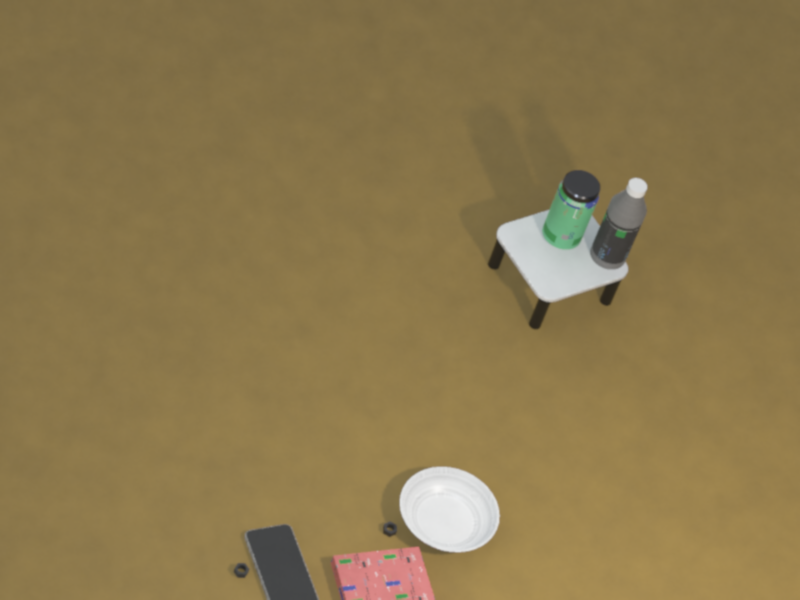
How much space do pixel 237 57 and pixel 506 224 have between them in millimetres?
576

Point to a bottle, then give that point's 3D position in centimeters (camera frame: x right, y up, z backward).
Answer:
(620, 226), at (34.9, 11.6, -441.8)

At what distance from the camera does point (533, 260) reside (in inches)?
176.19

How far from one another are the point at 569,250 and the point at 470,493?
0.484m

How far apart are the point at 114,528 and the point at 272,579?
0.243 meters

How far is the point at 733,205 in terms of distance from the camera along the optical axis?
15.641 feet

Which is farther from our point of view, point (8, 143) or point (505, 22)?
point (505, 22)

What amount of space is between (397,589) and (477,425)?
14.24 inches

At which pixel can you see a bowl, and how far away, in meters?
[449,509], 4.233 meters

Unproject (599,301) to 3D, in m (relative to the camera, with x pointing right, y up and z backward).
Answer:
(0.326, -0.002, -4.565)

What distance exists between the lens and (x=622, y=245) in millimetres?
4452

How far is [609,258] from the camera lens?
4.478 metres

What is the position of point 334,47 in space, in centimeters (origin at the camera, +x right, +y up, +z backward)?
(-11.2, 43.3, -479.5)

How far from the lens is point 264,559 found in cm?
409.9

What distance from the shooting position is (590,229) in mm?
4544

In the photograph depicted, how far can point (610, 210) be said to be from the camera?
441.9 centimetres

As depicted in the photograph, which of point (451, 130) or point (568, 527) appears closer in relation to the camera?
point (568, 527)

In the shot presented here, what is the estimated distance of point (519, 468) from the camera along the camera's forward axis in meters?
4.316

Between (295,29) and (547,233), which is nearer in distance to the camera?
(547,233)
